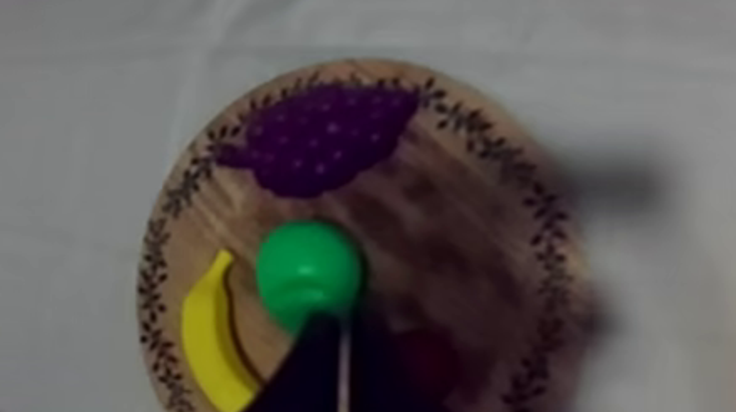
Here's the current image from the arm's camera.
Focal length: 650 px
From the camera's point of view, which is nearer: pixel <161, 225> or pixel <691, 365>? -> pixel <691, 365>
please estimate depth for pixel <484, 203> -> ~386 mm
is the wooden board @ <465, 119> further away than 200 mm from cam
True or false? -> true
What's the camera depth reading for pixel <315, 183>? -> ~396 mm
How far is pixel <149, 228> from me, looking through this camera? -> ~451 mm
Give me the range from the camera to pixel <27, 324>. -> ~487 mm
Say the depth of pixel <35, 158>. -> ~510 mm
